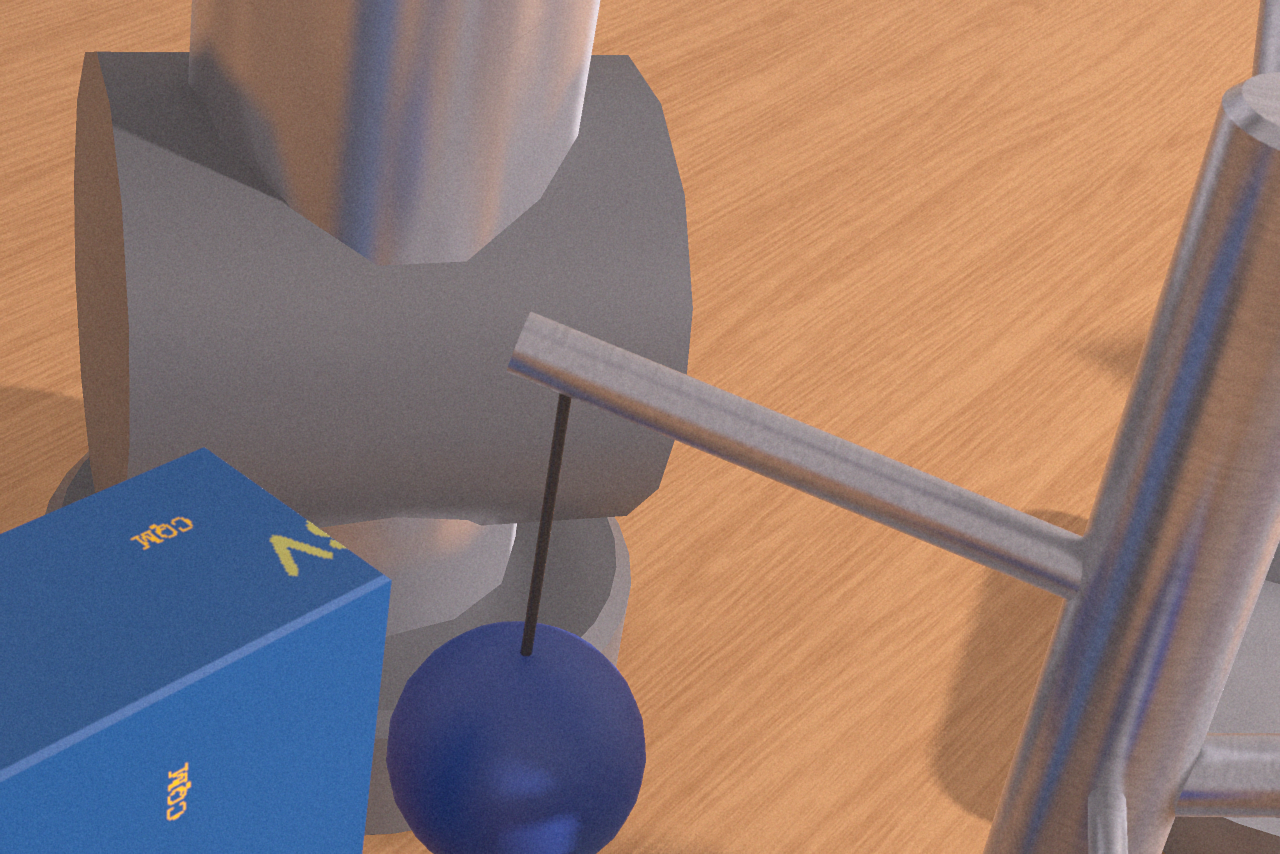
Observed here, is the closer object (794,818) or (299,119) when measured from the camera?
(299,119)

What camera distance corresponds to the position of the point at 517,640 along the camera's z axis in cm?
35.7

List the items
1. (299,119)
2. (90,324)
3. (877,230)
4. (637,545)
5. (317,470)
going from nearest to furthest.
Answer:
1. (299,119)
2. (317,470)
3. (90,324)
4. (637,545)
5. (877,230)

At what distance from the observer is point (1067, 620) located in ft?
1.07

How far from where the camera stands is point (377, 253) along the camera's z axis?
41.8 centimetres

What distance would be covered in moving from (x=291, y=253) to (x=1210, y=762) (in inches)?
7.49

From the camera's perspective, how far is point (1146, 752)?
325mm

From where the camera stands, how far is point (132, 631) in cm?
27.4

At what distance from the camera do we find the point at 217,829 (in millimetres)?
288

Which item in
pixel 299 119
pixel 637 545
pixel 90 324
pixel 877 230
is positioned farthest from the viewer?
pixel 877 230

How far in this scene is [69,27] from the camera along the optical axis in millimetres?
783

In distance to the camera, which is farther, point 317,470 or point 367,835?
point 367,835

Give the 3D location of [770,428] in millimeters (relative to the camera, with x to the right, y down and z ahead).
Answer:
(19, 0, 321)

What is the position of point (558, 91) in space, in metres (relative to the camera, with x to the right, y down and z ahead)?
(-0.015, -0.063, 0.419)

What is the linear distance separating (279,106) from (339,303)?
3.8 cm

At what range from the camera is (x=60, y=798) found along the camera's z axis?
0.26 m

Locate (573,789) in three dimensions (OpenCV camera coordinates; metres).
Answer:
(-0.010, 0.057, 0.348)

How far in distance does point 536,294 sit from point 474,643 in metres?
0.10

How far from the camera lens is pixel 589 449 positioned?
44.9 centimetres

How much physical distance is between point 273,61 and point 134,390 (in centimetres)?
6.6

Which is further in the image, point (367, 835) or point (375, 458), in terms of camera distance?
point (367, 835)

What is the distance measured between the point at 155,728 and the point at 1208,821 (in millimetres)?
296

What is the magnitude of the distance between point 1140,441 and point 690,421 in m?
0.06
